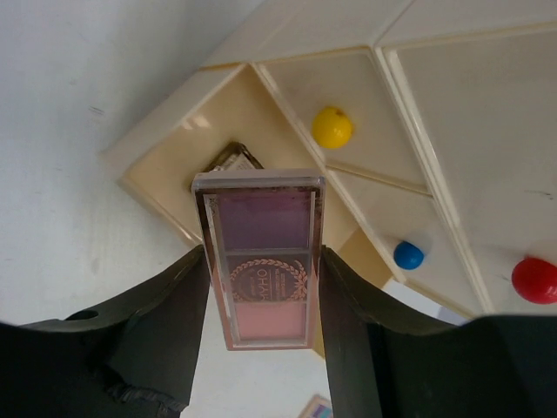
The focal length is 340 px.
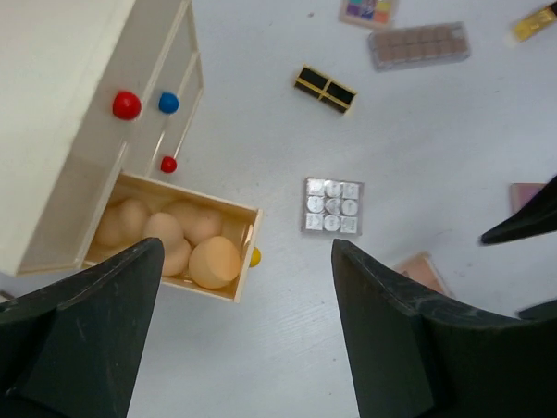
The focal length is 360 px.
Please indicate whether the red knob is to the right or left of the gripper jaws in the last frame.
Left.
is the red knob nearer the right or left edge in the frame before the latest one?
Right.
